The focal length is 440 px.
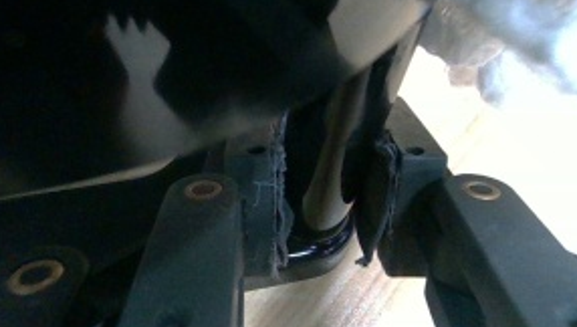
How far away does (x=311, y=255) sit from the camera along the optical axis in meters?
0.103

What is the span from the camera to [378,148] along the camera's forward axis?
0.084m

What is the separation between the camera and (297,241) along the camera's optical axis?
101mm

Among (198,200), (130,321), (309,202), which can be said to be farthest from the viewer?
(309,202)

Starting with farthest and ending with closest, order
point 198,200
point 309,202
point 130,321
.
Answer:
point 309,202 > point 198,200 > point 130,321

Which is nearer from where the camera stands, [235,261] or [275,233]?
[235,261]

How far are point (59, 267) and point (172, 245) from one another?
1.5 cm

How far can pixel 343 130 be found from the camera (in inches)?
3.16

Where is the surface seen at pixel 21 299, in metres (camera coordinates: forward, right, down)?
(0.054, -0.033, 0.017)

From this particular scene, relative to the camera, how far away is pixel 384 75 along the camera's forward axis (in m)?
0.074

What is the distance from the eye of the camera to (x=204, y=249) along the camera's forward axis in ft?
0.201

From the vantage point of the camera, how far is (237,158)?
0.271ft

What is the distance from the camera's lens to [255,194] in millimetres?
83

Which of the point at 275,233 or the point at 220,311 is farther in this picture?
the point at 275,233

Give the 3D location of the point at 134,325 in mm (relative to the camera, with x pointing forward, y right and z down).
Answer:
(50, -17, 18)

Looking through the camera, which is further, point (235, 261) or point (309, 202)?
point (309, 202)

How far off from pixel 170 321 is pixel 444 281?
1.86 inches

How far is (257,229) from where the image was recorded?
0.281 ft

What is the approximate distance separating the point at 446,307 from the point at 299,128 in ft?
0.133

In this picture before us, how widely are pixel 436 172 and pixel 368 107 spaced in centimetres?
1.7

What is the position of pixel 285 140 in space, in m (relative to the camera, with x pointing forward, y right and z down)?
(0.088, -0.001, -0.005)
